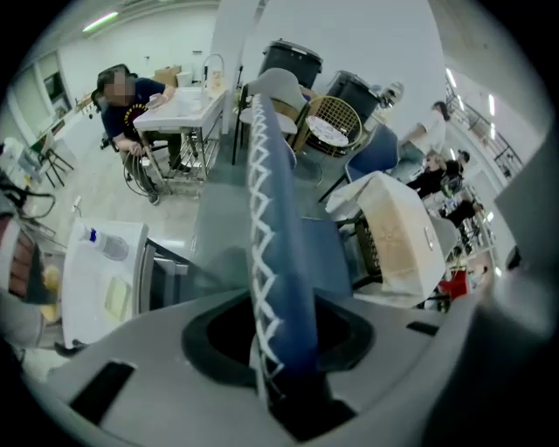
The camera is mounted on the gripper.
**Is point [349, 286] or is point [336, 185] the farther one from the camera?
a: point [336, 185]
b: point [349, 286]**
a

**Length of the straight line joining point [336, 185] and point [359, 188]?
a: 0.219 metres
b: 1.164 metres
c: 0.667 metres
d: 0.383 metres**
d

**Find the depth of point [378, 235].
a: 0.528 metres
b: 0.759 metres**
a

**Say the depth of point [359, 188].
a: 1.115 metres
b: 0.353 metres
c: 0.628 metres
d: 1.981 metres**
c

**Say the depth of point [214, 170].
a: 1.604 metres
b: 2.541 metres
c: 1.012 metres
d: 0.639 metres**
c

